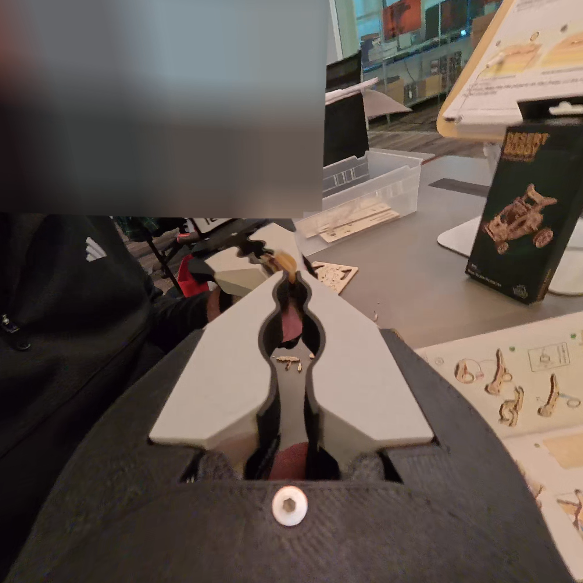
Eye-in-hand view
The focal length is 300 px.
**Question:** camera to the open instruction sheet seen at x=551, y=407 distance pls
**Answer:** The open instruction sheet seen at x=551, y=407 sits about 232 mm away.

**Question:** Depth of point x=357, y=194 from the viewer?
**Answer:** Estimated at 559 mm.

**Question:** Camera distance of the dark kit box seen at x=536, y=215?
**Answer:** It's roughly 314 mm from the lens.

